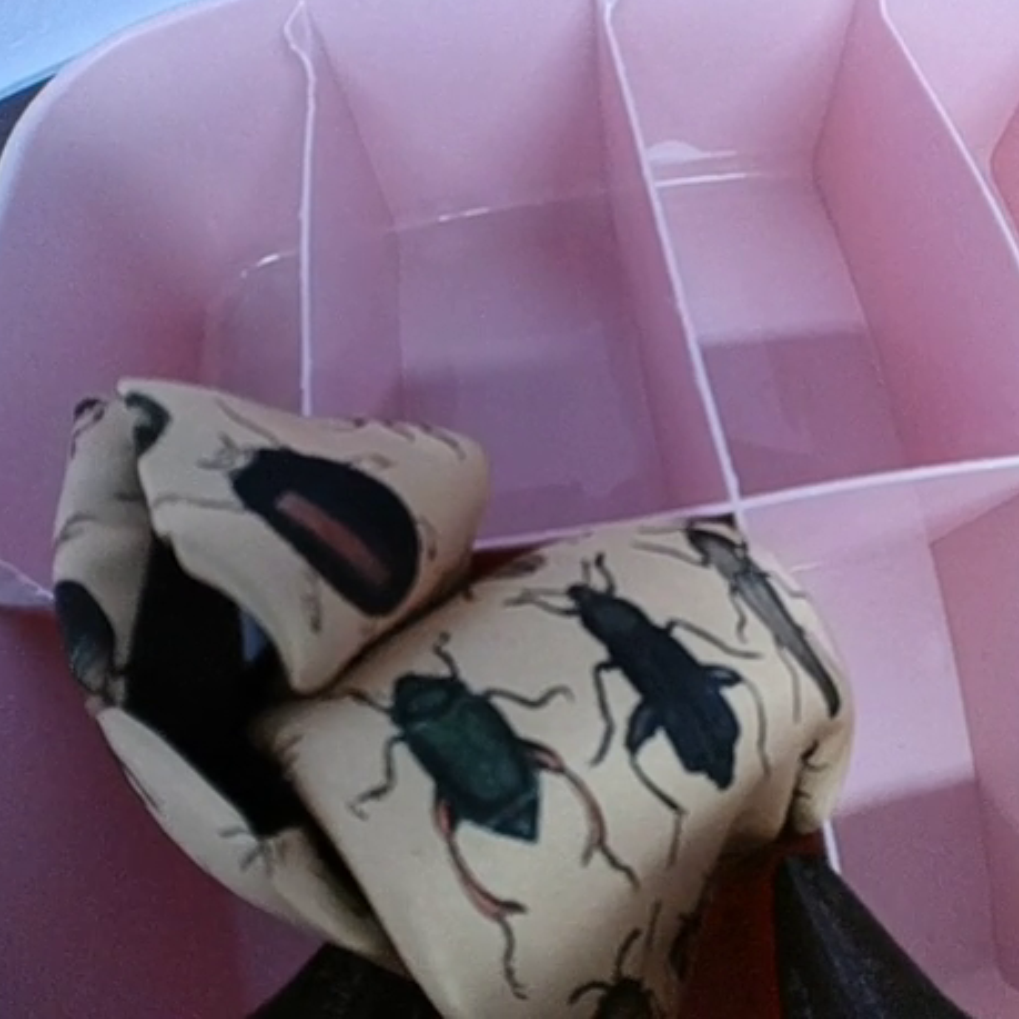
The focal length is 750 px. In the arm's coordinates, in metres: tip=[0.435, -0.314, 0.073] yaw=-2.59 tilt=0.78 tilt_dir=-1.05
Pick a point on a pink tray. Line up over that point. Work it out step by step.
Pink tray: pixel (846, 251)
Where the gripper would land: (611, 889)
Offset right in the picture ≈ 0.063 m
Offset up in the picture ≈ 0.142 m
Picture right, in the arm's axes = (cos(yaw), sin(yaw)) = (cos(-2.59), sin(-2.59)) = (-0.852, -0.524)
Picture up, in the arm's axes = (-sin(yaw), cos(yaw)) = (0.524, -0.852)
Move = offset right × picture right + offset up × picture up = 0.063 × (-0.852, -0.524) + 0.142 × (0.524, -0.852) = (0.021, -0.154) m
New position = tip + move = (0.435, -0.314) + (0.021, -0.154) = (0.456, -0.468) m
Distance to move = √(0.021² + (-0.154)²) = 0.155 m
Lined up already (within 0.02 m)? 0.155 ≥ 0.02, so no
